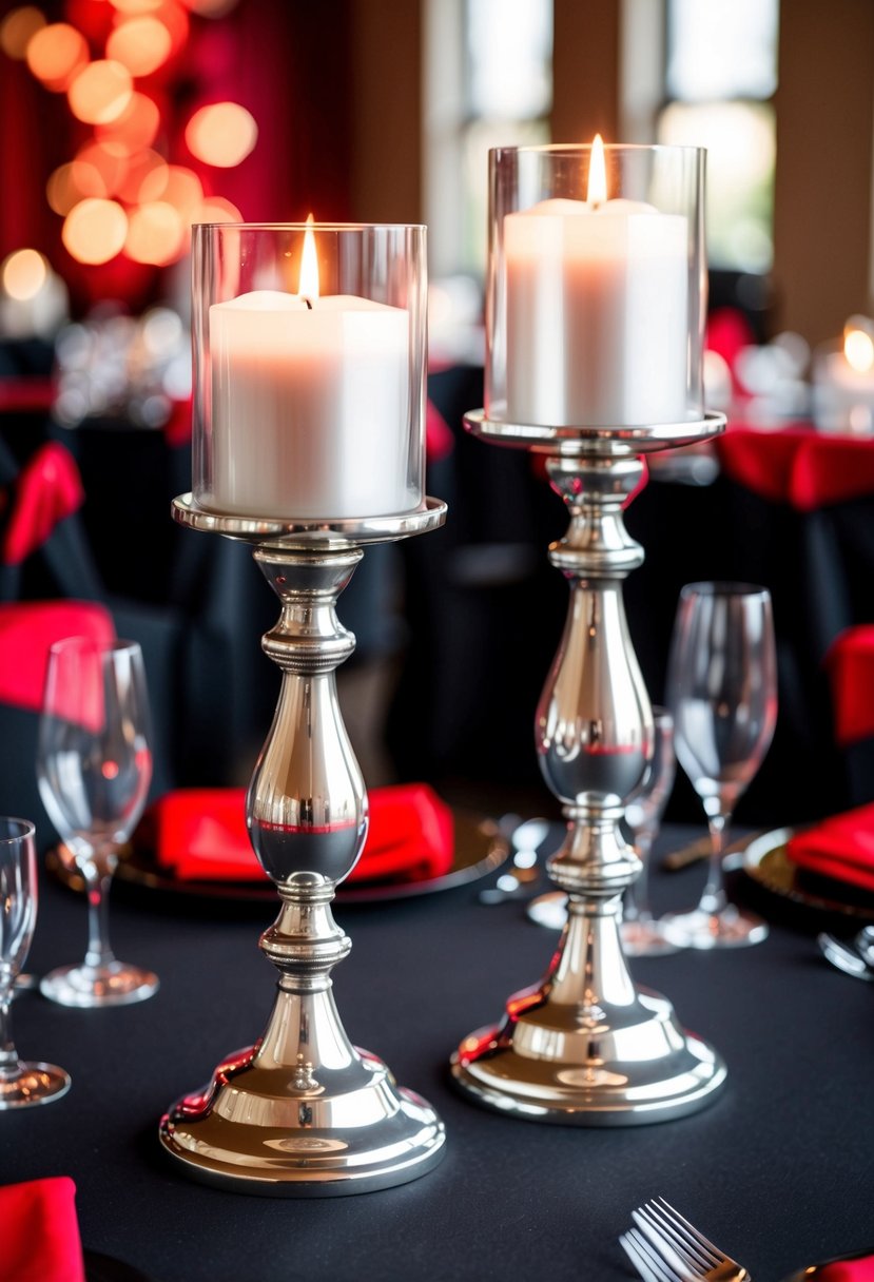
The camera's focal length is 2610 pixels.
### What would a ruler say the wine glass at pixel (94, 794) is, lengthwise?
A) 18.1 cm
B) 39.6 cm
A

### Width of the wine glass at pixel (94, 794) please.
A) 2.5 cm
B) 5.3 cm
B

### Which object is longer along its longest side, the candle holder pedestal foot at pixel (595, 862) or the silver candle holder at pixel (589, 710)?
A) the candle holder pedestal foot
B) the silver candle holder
B

